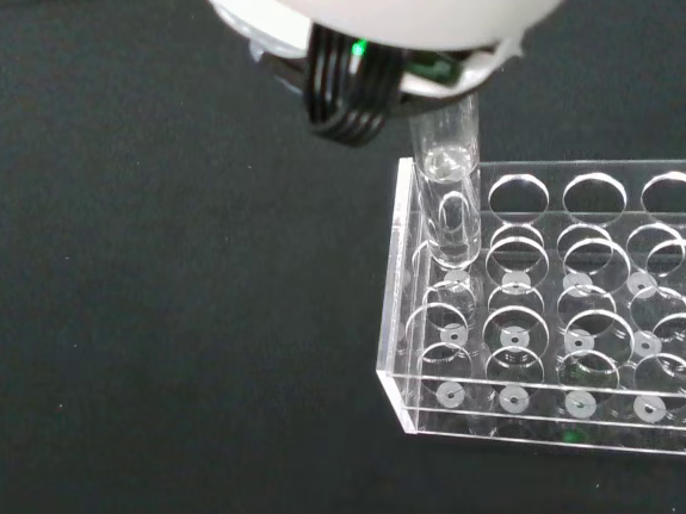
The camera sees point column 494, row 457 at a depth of 10.8 in.
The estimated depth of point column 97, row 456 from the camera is 12.1 in.
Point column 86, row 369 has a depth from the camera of 12.9 in.
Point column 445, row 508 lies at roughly 10.7 in from the camera.
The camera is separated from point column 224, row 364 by 12.4 in.
